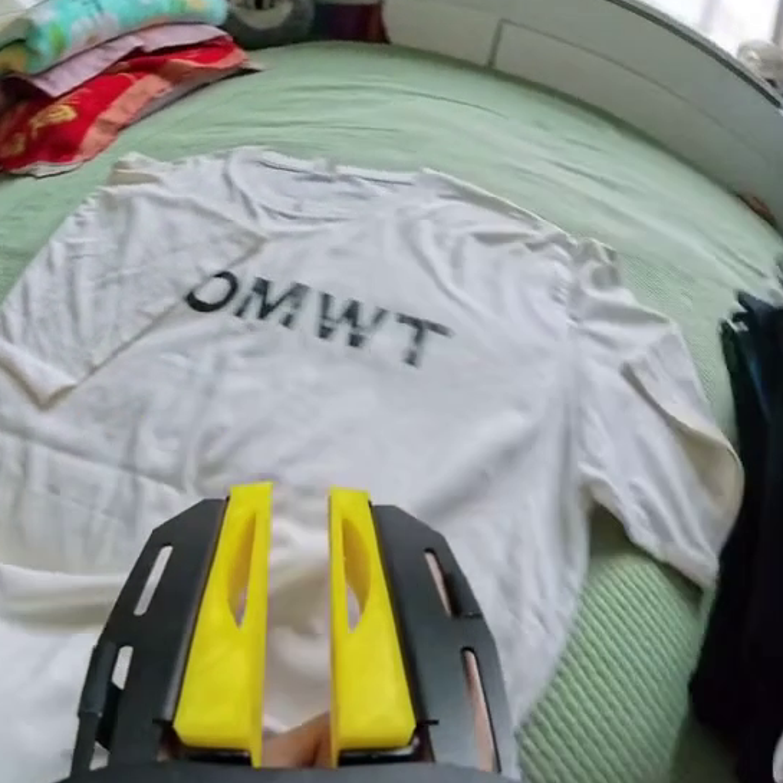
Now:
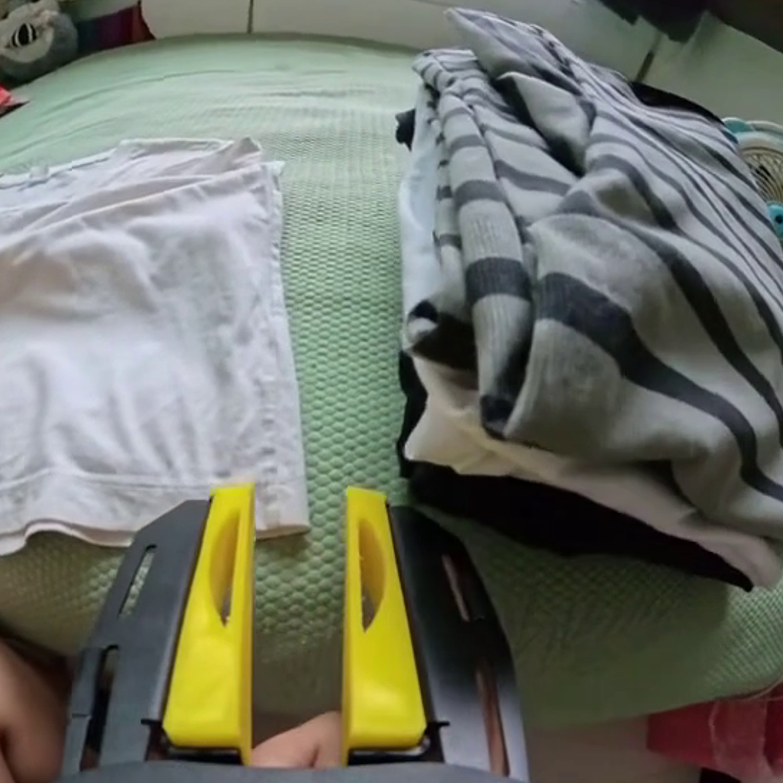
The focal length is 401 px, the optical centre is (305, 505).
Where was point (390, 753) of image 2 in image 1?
on the gripper
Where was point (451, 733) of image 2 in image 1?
on the gripper
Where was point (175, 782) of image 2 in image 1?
on the gripper
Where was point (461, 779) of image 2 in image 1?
on the gripper
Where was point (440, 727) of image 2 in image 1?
on the gripper
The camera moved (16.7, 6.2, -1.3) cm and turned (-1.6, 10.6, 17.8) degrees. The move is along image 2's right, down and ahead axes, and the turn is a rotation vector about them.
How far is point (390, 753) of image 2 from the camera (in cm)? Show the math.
In image 1: it moves with the camera, so can't triangulate
Depth by eye: about 6.0 cm
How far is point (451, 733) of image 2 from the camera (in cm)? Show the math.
In image 1: it moves with the camera, so can't triangulate
Depth by eye: about 5.9 cm
